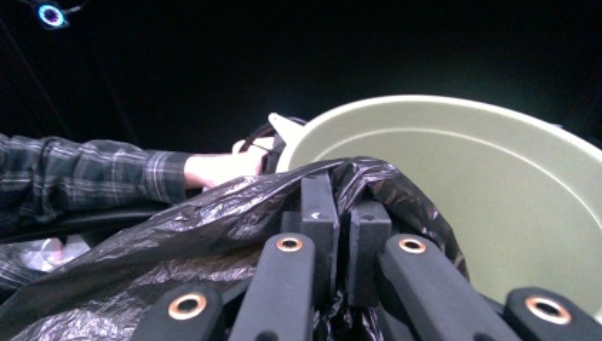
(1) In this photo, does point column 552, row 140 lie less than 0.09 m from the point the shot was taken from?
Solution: nope
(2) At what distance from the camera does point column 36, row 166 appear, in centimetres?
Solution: Approximately 40.5 cm.
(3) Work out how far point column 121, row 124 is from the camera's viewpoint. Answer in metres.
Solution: 1.235 m or so.
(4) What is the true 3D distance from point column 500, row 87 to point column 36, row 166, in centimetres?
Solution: approx 153.9 cm
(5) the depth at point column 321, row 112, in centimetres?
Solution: 127.9 cm or so.
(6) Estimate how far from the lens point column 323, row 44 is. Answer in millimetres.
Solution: It's about 1115 mm away.
